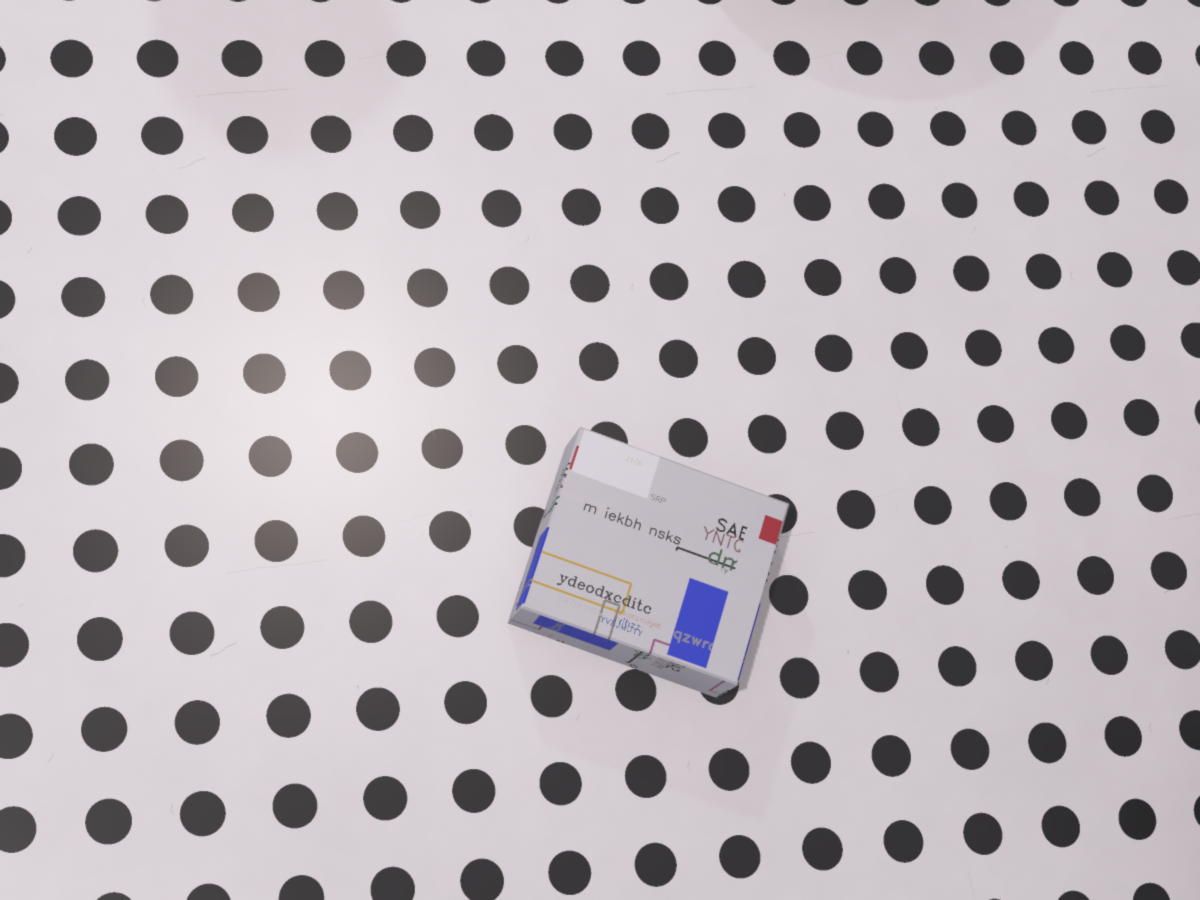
please estimate depth for the box near x=649, y=563
Give it in millimetres.
Maybe 775 millimetres.
I'd like the distance from the camera to the surface at x=863, y=575. Give it in millimetres.
Depth: 823 millimetres.
The surface at x=573, y=616: less than 300 millimetres from camera?
No.
Need depth of the surface at x=715, y=493 from the camera. Give it in millimetres.
I'd say 788 millimetres.
Estimate the distance from the camera to the surface at x=721, y=622. Give it in millimetres.
The camera is 775 millimetres from the surface at x=721, y=622.
